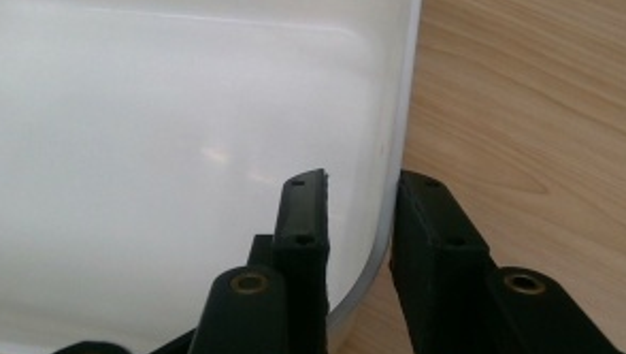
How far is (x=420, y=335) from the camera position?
0.079 meters

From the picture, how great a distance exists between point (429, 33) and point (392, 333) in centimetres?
16.2

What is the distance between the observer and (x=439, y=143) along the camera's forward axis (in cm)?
21.7

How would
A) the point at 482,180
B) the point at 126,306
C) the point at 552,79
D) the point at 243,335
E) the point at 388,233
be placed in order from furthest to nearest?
the point at 552,79
the point at 482,180
the point at 126,306
the point at 388,233
the point at 243,335

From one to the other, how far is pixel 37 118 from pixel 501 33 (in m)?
0.244

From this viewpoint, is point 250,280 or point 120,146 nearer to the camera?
point 250,280

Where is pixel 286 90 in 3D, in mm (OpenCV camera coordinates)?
(-13, -43, 231)

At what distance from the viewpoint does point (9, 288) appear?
0.187m

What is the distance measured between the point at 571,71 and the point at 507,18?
47 mm

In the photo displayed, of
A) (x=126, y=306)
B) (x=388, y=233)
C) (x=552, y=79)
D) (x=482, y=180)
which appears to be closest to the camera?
(x=388, y=233)

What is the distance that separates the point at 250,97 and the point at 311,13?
0.056m

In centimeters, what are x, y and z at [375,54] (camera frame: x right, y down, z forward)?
(3.2, -6.2, 23.6)

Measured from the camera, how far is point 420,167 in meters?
0.211

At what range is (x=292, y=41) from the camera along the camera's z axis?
0.245 m

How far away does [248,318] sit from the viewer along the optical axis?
0.063 metres

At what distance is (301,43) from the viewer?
244 mm

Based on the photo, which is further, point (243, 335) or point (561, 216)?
point (561, 216)

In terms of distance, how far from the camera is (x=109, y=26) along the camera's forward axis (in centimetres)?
25.7

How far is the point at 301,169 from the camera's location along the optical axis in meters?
0.210

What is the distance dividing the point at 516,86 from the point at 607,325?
0.119m

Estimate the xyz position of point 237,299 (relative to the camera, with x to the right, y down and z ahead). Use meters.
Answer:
(-0.011, 0.018, 0.067)

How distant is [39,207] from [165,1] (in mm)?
127

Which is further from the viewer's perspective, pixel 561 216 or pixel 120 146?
pixel 120 146
